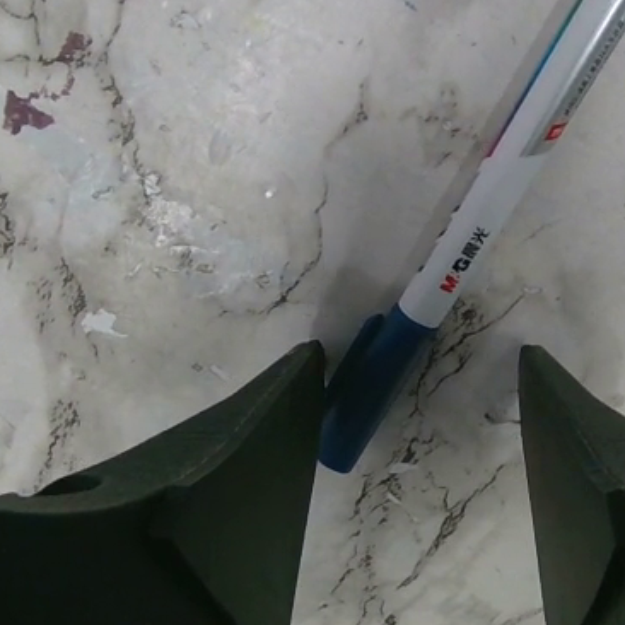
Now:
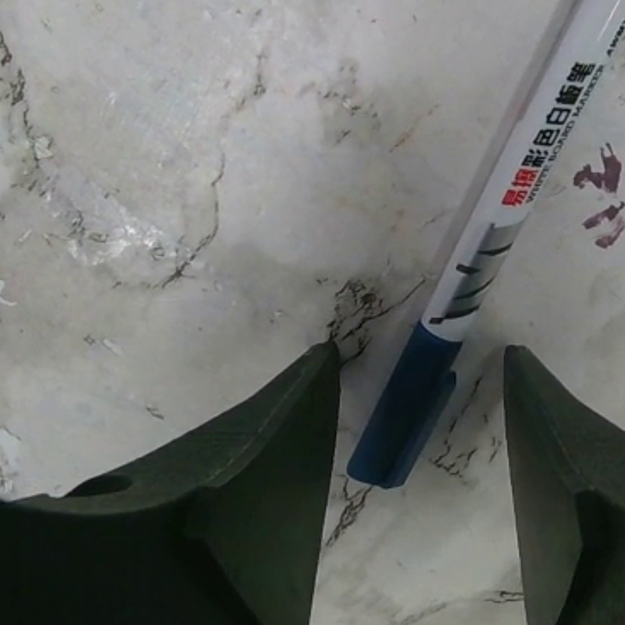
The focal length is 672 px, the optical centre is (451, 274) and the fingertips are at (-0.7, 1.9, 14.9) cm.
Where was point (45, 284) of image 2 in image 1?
[155, 315]
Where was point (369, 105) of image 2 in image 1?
[469, 126]
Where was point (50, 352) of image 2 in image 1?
[160, 381]
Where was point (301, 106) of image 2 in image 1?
[402, 131]
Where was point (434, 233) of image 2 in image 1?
[533, 248]
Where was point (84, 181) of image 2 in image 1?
[192, 215]
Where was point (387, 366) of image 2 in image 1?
[488, 380]
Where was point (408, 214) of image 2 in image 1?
[508, 231]
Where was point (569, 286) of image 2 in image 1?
out of view
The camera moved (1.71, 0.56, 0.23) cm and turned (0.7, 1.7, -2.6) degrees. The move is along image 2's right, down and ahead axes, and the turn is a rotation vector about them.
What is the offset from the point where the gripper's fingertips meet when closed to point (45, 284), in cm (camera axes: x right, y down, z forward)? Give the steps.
Match in image 1: (155, 315)
Lens distortion: small
With the camera's turn undone = (155, 315) rotated by (-0.7, -1.7, 2.6) degrees = (129, 310)
Shift in x = 129 - 45 = 84 px
Pixels from centre = 129 - 451 = -322 px
Depth = (focal length · move right - pixels from centre · move ahead) / shift = (672 · 1.71 - (-322) · 0.23) / 84 = (1149.12 - (-74.06)) / 84 = 1223.18 / 84 = 14.6 cm
Right of the camera = (x - centre x) · depth / focal length = (45 - 451) · 14.6 / 672 = -8.8 cm
Down from the camera = (y - centre y) · depth / focal length = (284 - 274) · 14.6 / 672 = 0.2 cm
Offset = (right, down, depth) - fingertips = (-8.8, 0.2, 14.6) - (-0.7, 1.9, 14.9) = (-8.1, -1.7, -0.3) cm
If I closed now, would that point be between the fingertips? no
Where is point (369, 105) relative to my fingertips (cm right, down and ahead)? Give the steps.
Match in image 1: (469, 126)
Lens distortion: small
With the camera's turn undone = (469, 126) rotated by (-0.7, -1.7, 2.6) degrees = (456, 135)
Shift in x = 456 - 369 = 87 px
Pixels from centre = 456 - 451 = 5 px
Depth = (focal length · move right - pixels from centre · move ahead) / shift = (672 · 1.71 - 5 · 0.23) / 87 = (1149.12 - 1.15) / 87 = 1147.97 / 87 = 13.2 cm
Right of the camera = (x - centre x) · depth / focal length = (369 - 451) · 13.2 / 672 = -1.6 cm
Down from the camera = (y - centre y) · depth / focal length = (105 - 274) · 13.2 / 672 = -3.3 cm
Offset = (right, down, depth) - fingertips = (-1.6, -3.3, 13.2) - (-0.7, 1.9, 14.9) = (-0.9, -5.2, -1.7) cm
If I closed now, would that point be between the fingertips? no
